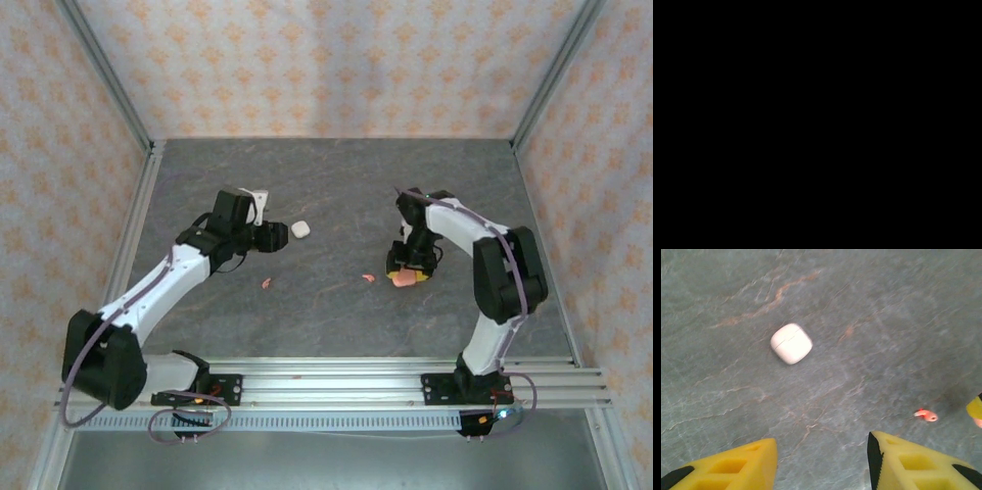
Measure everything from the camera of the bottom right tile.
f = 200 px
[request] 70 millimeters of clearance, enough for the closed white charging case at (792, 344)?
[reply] Yep.
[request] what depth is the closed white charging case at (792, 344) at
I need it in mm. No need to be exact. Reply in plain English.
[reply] The closed white charging case at (792, 344) is at a depth of 239 millimeters.
